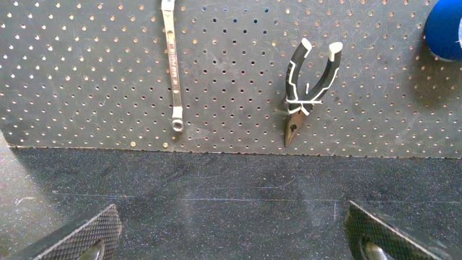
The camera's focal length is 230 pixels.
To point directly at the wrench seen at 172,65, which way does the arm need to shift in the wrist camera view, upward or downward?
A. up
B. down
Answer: A. up
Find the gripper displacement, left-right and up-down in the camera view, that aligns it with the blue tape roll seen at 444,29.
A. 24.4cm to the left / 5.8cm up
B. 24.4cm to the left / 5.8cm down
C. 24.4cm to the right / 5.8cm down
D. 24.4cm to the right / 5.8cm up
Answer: D. 24.4cm to the right / 5.8cm up
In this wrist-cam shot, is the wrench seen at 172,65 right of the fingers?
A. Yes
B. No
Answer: B. No
